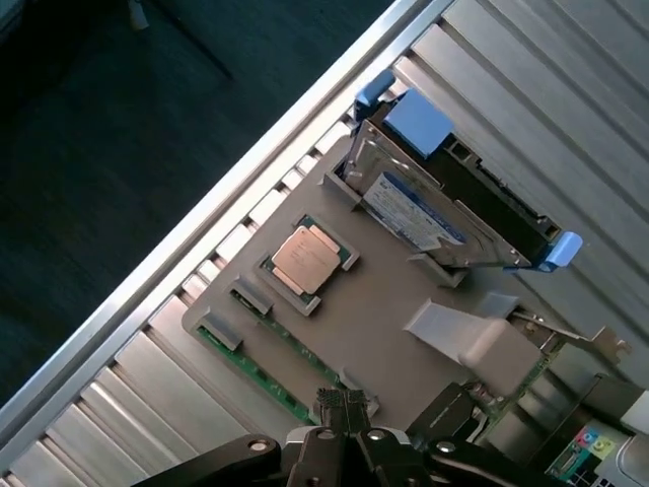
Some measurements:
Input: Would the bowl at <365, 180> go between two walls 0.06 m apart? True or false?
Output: No bowl in view.
Input: At which pixel can you see a thin green strip, and how far away, in meters?
Output: <259, 378>, 0.297 m
